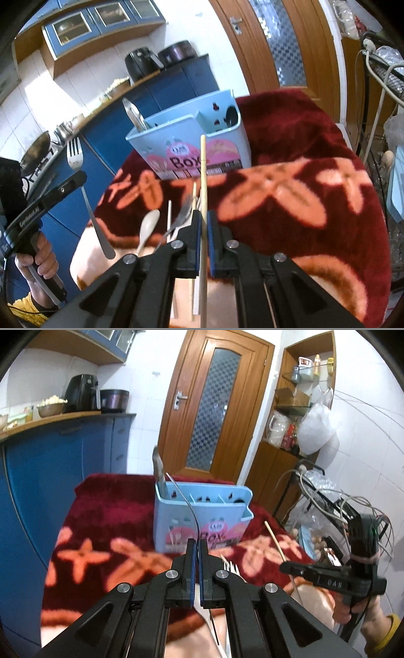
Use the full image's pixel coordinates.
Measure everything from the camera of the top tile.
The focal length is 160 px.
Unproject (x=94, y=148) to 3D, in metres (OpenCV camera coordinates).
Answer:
(-0.510, -0.126, 0.594)

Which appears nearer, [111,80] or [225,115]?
[225,115]

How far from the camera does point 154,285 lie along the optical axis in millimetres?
49

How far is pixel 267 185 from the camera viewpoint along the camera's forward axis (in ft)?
0.637

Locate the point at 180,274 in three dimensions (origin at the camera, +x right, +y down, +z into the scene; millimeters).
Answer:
(-11, 49, 64)

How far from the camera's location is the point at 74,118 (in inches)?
25.11

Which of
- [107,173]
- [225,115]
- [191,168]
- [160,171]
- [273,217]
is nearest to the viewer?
[273,217]

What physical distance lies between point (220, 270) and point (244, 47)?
1440mm

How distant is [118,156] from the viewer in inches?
27.76

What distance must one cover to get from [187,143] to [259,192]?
4.76 inches

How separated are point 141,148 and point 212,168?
13.0cm

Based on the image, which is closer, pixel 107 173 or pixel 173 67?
pixel 107 173

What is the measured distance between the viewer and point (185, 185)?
262 mm

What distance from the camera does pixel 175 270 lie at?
0.210 feet

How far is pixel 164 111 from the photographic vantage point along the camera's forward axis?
0.833 ft

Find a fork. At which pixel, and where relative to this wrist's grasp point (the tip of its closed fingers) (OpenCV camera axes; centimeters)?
[184, 212], offset (-2.7, 1.6, 8.5)

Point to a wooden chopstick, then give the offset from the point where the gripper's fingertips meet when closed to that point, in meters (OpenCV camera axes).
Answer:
(204, 161), offset (0.000, -0.049, 0.017)

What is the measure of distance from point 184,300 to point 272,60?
1.456 metres

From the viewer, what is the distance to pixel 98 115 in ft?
1.883

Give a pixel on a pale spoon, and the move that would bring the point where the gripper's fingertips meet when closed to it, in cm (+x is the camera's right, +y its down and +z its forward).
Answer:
[148,227], offset (-8.2, 4.3, 8.6)

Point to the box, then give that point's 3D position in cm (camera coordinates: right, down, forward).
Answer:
(192, 141), at (-1.5, -4.7, 21.4)
